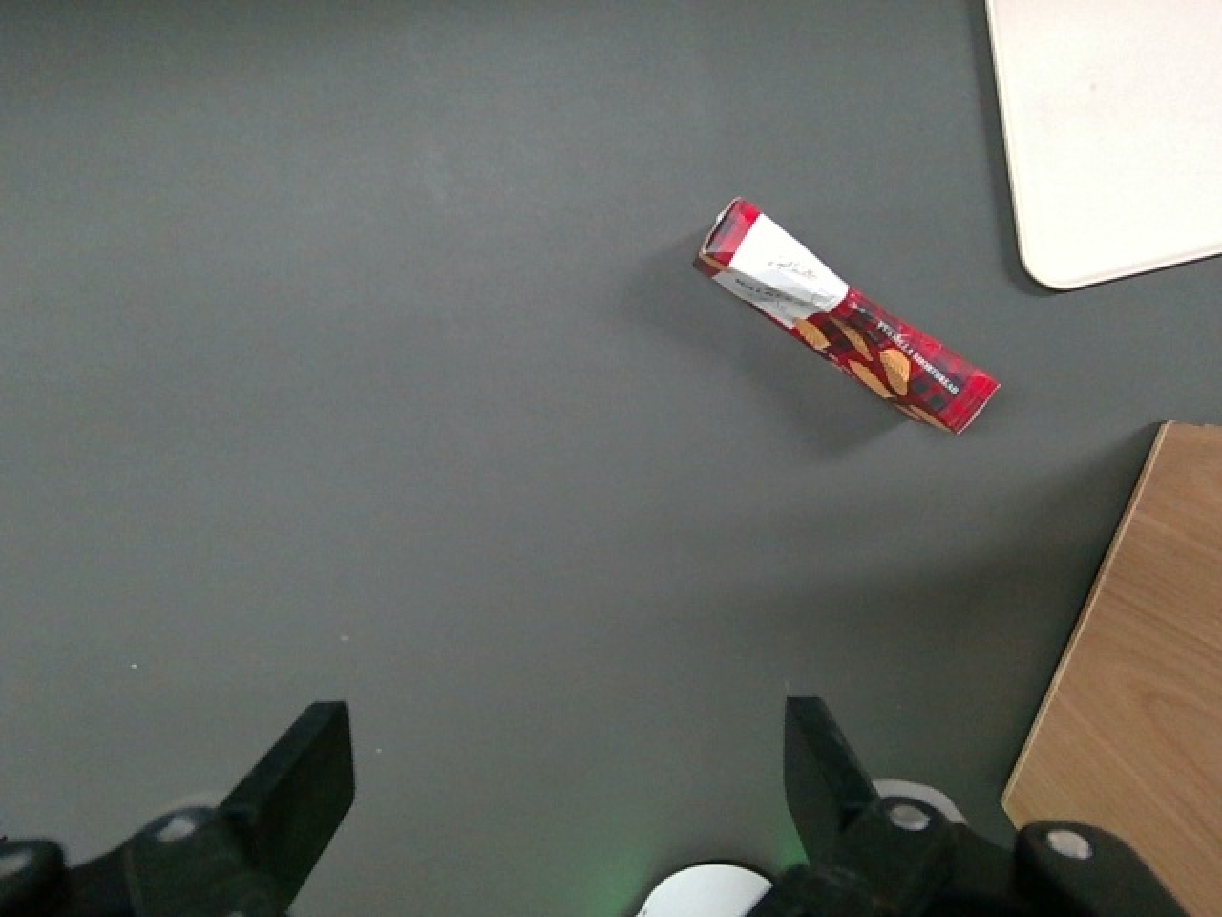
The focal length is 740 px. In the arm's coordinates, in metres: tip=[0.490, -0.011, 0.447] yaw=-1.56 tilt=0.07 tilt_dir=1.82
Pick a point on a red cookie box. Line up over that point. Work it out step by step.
Red cookie box: pixel (846, 318)
Going straight down, the gripper lands at: (637, 432)
Error right in the image ≈ 0.146 m
Error up in the image ≈ 0.087 m
Image right, in the arm's axes = (cos(yaw), sin(yaw)) = (cos(-1.56), sin(-1.56)) = (0.011, -1.000)
Image up, in the arm's axes = (-sin(yaw), cos(yaw)) = (1.000, 0.011)
Move = error right · image right + error up · image up = 0.146 · (0.011, -1.000) + 0.087 · (1.000, 0.011) = (0.089, -0.145) m
New position = tip + move = (0.490, -0.011) + (0.089, -0.145) = (0.579, -0.156) m
Length of the move = √(0.089² + (-0.145)²) = 0.170 m
Already lined up (within 0.02 m)? 0.170 ≥ 0.02, so no
